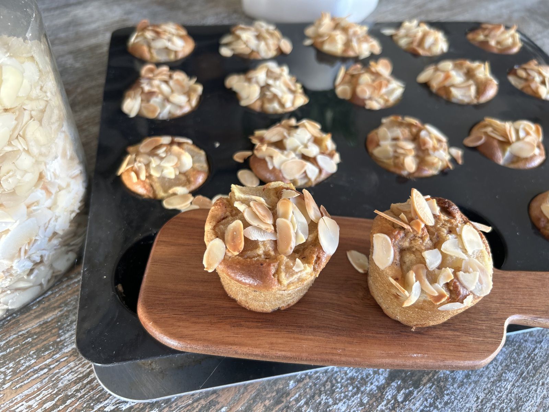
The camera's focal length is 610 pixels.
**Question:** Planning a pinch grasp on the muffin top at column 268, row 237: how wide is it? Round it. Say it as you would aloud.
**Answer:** Five centimetres.

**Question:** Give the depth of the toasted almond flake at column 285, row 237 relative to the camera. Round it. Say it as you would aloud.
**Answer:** Twenty-three centimetres.

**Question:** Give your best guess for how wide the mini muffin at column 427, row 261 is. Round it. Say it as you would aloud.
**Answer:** Five centimetres.

